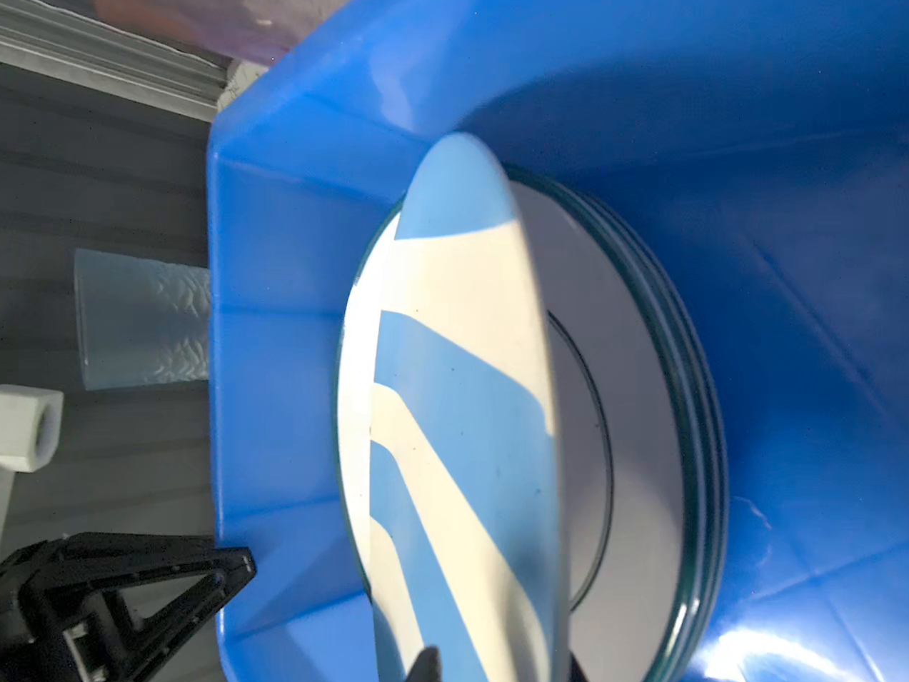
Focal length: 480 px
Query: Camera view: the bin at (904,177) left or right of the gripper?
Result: right
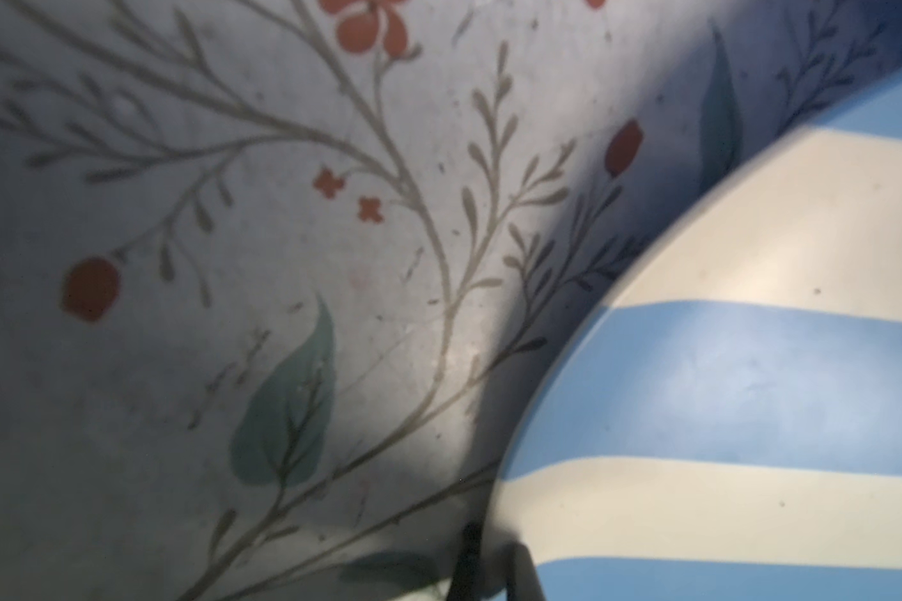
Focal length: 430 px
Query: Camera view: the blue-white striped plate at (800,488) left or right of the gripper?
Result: right
